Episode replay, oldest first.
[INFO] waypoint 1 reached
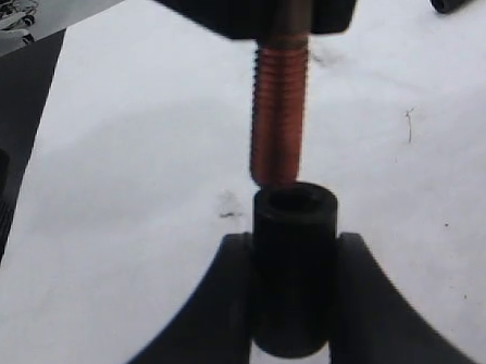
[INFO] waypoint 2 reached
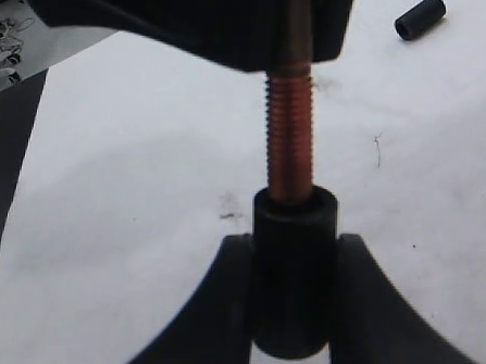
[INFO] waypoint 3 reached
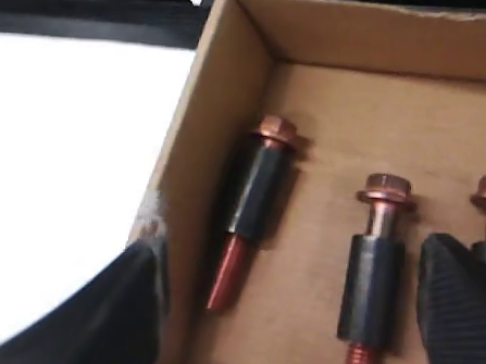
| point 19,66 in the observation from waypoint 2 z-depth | 2.785 m |
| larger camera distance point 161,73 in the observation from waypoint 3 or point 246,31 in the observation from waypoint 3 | Point 161,73 in the observation from waypoint 3 |
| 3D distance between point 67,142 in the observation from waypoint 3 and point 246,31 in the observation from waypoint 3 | 0.103 m |
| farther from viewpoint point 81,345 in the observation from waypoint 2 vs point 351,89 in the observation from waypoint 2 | Point 351,89 in the observation from waypoint 2 |
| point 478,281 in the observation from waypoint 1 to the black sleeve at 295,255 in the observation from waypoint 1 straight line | 0.137 m |
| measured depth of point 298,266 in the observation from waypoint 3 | 0.196 m |
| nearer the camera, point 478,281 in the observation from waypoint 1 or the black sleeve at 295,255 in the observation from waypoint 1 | The black sleeve at 295,255 in the observation from waypoint 1 |
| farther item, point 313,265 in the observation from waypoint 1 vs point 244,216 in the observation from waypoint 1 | Point 244,216 in the observation from waypoint 1 |
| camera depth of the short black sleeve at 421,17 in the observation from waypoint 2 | 0.352 m |
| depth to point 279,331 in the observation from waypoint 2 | 0.111 m |
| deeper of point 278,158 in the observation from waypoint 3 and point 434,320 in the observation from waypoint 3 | Point 278,158 in the observation from waypoint 3 |
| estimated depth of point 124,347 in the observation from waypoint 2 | 0.275 m |
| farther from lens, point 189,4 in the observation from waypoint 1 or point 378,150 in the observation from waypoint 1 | Point 378,150 in the observation from waypoint 1 |
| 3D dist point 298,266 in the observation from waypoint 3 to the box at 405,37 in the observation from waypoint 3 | 0.091 m |
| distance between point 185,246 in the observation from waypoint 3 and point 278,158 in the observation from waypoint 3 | 0.046 m |
